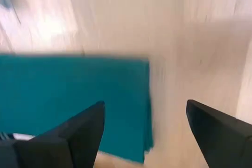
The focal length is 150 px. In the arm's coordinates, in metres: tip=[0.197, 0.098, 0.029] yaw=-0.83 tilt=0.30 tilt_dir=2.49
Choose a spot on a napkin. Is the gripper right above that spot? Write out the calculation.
Napkin: at (68, 100)
Going straight down, the gripper lands at: (156, 85)
Gap right in the image ≈ -0.105 m
Gap up in the image ≈ -0.032 m
Image right, in the arm's axes = (cos(yaw), sin(yaw)) = (cos(-0.83), sin(-0.83)) = (0.675, -0.738)
Image up, in the arm's axes = (-sin(yaw), cos(yaw)) = (0.738, 0.675)
Move = gap right × image right + gap up × image up = -0.105 × (0.675, -0.738) + (-0.032) × (0.738, 0.675) = (-0.094, 0.056) m
Goal = tip + move = (0.197, 0.098) + (-0.094, 0.056) = (0.103, 0.154) m
Length of the move = √((-0.094)² + 0.056²) = 0.109 m
Lined up (within 0.02 m)? 0.109 ≥ 0.02, so no
